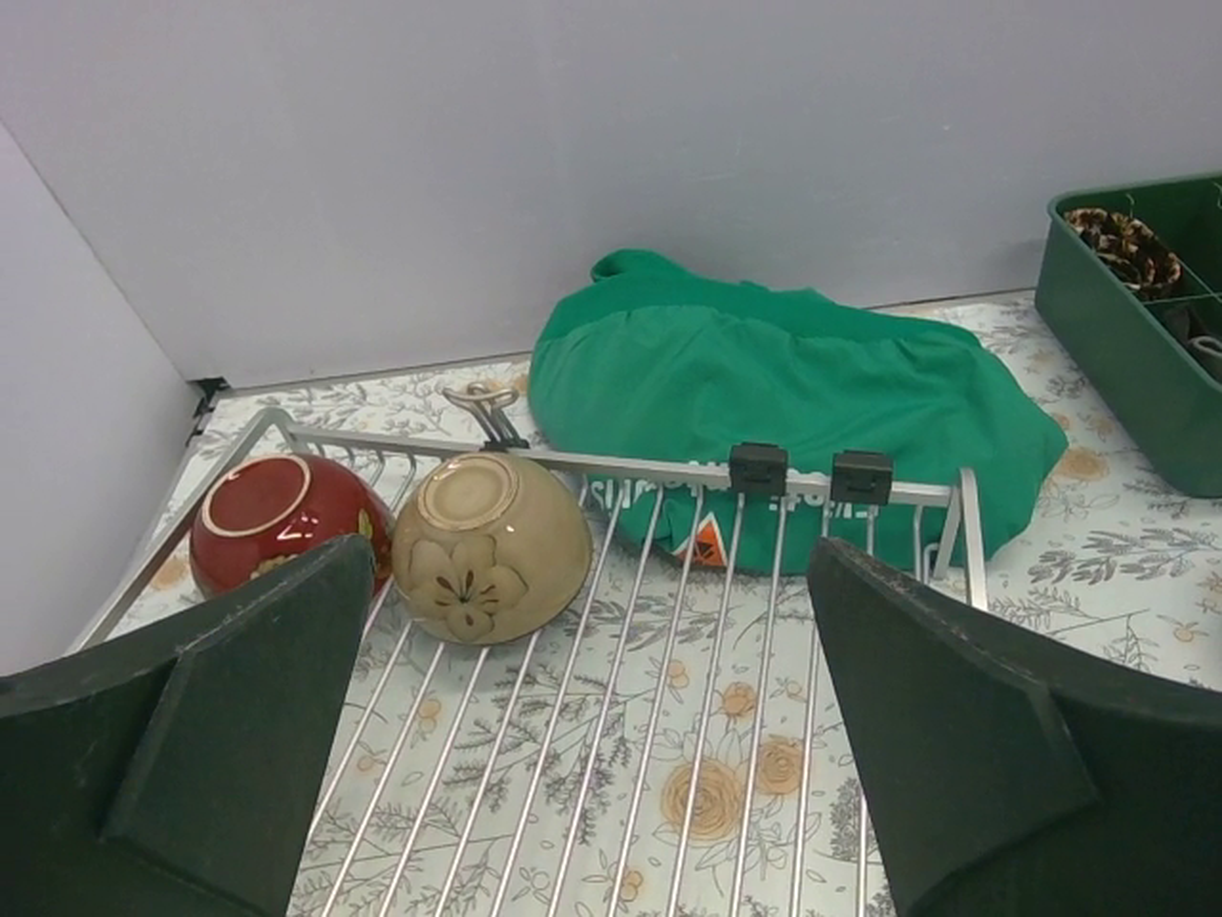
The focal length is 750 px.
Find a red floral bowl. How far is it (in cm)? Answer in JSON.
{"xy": [281, 505], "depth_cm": 38.5}
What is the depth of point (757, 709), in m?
0.385
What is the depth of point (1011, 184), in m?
0.557
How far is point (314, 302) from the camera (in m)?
0.618
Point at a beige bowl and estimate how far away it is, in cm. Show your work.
Position in the image: (489, 554)
Edges: (392, 548), (590, 548)
Size in the image = 590 - 392 = 198 px
Real size: about 10.3 cm
Distance = focal length * real size / size in the image = 750 * 10.3 / 198 = 39.0 cm
